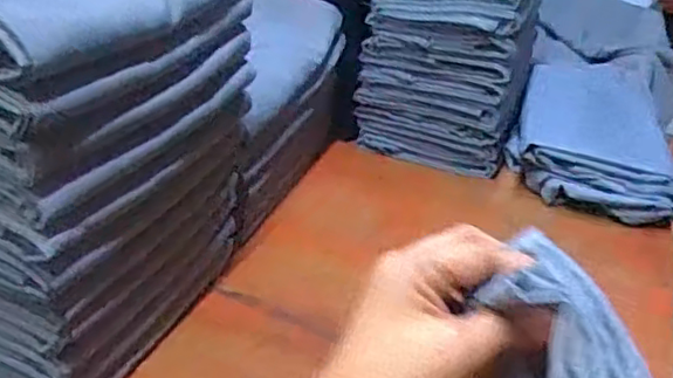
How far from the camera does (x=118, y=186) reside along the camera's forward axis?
2.302 feet

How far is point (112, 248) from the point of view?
729 mm

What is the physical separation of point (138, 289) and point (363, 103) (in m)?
0.666

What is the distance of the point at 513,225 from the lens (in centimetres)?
121.0

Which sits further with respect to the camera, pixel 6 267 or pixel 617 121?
pixel 617 121

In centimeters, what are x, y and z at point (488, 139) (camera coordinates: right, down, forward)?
(26.6, -8.6, 129.1)

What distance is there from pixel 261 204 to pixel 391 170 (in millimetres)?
315

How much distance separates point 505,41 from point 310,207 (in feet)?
1.378

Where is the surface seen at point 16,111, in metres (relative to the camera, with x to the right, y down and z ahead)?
(-0.255, -0.062, 0.588)

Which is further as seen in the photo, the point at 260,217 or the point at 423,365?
the point at 260,217

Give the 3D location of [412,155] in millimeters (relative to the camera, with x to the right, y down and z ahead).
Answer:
(142, -64, 1376)

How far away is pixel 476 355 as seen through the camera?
325 mm

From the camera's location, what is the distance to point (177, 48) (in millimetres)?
733

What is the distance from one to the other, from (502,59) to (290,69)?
0.385 m

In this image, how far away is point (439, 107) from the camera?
1305 millimetres

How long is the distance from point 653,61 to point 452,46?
0.857 m

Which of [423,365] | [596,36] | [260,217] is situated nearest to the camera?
[423,365]

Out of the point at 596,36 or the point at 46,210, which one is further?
the point at 596,36

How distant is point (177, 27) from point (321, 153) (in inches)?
25.93

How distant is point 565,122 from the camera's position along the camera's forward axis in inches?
53.93

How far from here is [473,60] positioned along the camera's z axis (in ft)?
4.076

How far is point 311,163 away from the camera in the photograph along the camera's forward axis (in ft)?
4.363

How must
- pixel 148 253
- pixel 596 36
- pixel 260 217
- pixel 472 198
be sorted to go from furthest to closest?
pixel 596 36 > pixel 472 198 > pixel 260 217 > pixel 148 253
